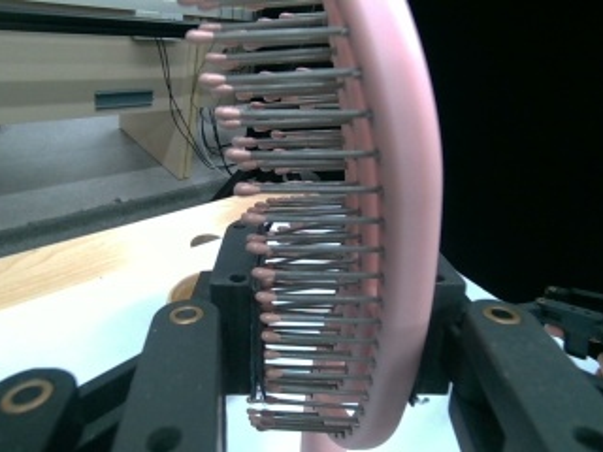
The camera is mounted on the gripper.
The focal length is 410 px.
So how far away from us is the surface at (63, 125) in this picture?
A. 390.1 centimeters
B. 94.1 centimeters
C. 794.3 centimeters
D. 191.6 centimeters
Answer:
D
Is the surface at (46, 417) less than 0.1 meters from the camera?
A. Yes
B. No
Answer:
A
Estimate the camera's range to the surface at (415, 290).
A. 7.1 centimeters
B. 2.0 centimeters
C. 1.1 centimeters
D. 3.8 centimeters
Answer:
A
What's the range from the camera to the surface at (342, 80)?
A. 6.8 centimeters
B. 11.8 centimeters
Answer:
A
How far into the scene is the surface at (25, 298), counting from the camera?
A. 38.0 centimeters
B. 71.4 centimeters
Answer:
A
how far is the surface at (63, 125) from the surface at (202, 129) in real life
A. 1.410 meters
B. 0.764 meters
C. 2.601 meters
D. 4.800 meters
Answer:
B
